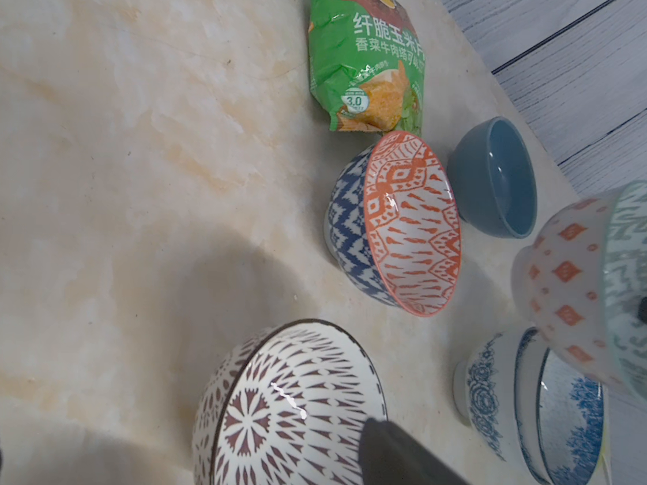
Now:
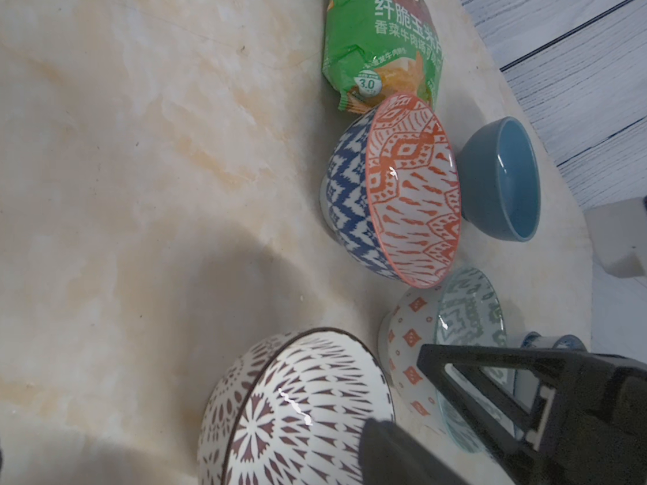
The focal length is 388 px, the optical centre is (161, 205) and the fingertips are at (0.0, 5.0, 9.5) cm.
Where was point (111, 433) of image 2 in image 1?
[109, 427]
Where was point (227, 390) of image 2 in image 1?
[217, 380]
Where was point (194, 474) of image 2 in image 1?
[190, 467]
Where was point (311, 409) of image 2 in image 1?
[305, 404]
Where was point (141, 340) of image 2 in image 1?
[137, 338]
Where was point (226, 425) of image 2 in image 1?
[215, 412]
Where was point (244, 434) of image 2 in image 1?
[240, 428]
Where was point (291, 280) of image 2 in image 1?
[284, 279]
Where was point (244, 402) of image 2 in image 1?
[231, 389]
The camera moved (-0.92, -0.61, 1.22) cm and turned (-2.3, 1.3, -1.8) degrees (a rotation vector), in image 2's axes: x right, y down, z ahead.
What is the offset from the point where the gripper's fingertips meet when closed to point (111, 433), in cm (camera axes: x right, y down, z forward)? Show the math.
Same point in image 1: (109, 427)
Lens distortion: small
With the camera's turn undone = (109, 427) rotated by (2.3, -1.3, 1.8) degrees = (95, 406)
Shift in y = 406 - 433 = -27 px
Pixels from centre = 406 - 205 = 201 px
Depth = (focal length × move down - pixels from centre × move ahead) / shift = (388 × (-0.61) - 201 × 1.22) / (-27) = (-236.68 - 245.22) / (-27) = -481.9 / (-27) = 17.8 cm
Right of the camera ≈ -2.4 cm
Down from the camera ≈ 9.7 cm
Offset = (right, down, depth) - fingertips = (-2.4, 9.7, 17.8) - (0.0, 5.0, 9.5) = (-2.4, 4.7, 8.3) cm
Between the fingers? no
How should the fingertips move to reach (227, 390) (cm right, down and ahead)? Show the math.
Same point in image 1: (217, 380)
Lens distortion: small
With the camera's turn undone = (217, 380) rotated by (2.3, -1.3, 1.8) degrees = (202, 363)
Shift in y = 363 - 390 = -27 px
Pixels from centre = 363 - 205 = 158 px
Depth = (focal length × move down - pixels from centre × move ahead) / shift = (388 × (-0.61) - 158 × 1.22) / (-27) = (-236.68 - 192.76) / (-27) = -429.44 / (-27) = 15.9 cm
Right of the camera ≈ 2.7 cm
Down from the camera ≈ 7.1 cm
Offset = (right, down, depth) - fingertips = (2.7, 7.1, 15.9) - (0.0, 5.0, 9.5) = (2.7, 2.1, 6.4) cm
Between the fingers? no
